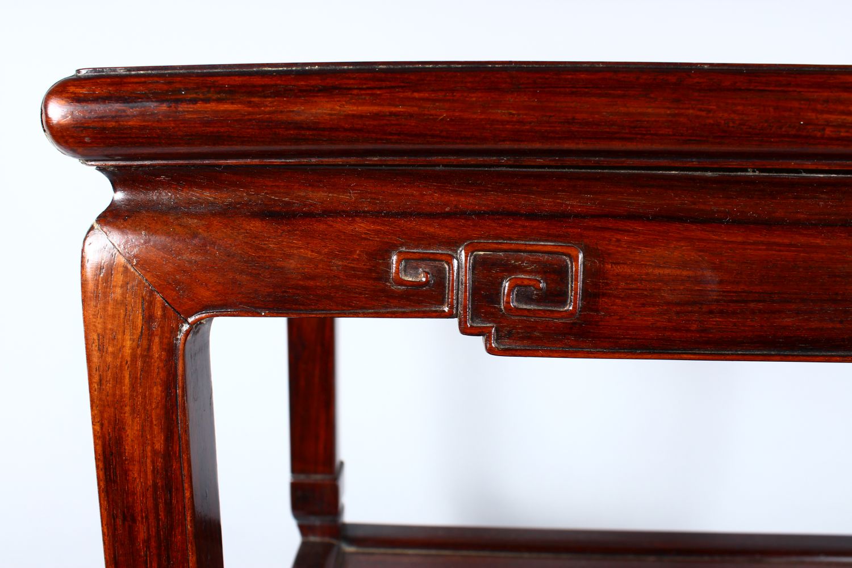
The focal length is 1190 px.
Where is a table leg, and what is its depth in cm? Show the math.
Pixel: (313, 426)
Edge pixels: (309, 317), (318, 537)
Size in the image = √((318 − 309)² + (537 − 317)²) = 220 px
True size ≈ 12.3 cm
Depth = focal length × true size / size in the image = 1190 × 12.3 / 220 = 66.5 cm
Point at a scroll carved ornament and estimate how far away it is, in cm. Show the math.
Pixel: (499, 284)
Edge pixels: (392, 276), (579, 291)
Size in the image = √((579 − 392)² + (291 − 276)²) = 188 px
True size ≈ 5.7 cm
Depth = focal length × true size / size in the image = 1190 × 5.7 / 188 = 36.1 cm
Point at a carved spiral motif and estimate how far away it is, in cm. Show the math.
Pixel: (426, 272)
Edge pixels: (392, 258), (455, 285)
Size in the image = √((455 − 392)² + (285 − 258)²) = 69 px
True size ≈ 2.1 cm
Depth = focal length × true size / size in the image = 1190 × 2.1 / 69 = 36.2 cm
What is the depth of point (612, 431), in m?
0.85
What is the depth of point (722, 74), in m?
0.33
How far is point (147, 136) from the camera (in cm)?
34.1
